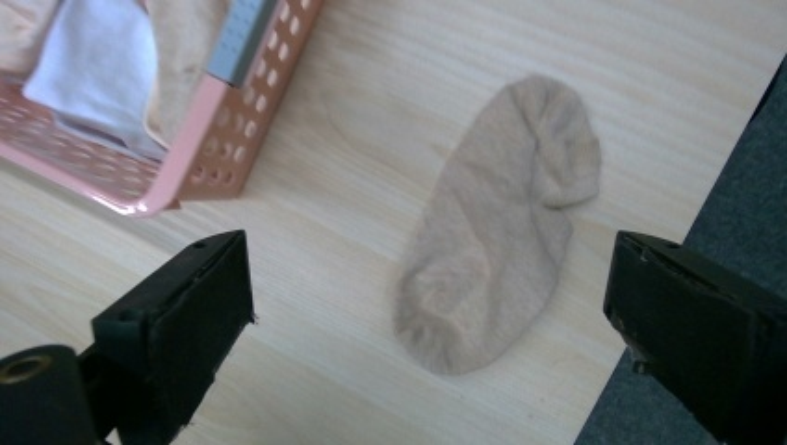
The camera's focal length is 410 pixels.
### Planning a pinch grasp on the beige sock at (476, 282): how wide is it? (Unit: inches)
3.1

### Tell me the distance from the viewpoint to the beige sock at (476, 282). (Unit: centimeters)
22.9

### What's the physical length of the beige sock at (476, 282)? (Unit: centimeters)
17.6

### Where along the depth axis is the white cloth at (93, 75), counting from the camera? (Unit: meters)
0.219

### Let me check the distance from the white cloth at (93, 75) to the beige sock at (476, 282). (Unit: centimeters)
24.1

